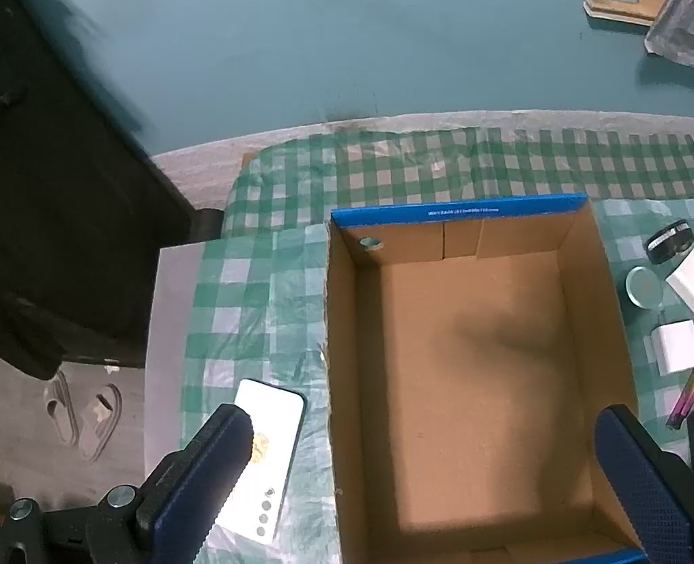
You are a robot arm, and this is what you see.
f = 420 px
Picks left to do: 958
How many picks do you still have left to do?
958 picks

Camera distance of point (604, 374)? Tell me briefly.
The camera is separated from point (604, 374) by 30.1 cm.

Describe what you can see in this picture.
An open, empty cardboard box sits on a table with a checked cloth, with a white phone-like object to its left, some small items to its right, and dark gripper fingers at the lower edges.

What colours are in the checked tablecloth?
Green and white

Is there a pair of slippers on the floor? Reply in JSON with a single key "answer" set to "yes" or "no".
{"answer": "yes"}

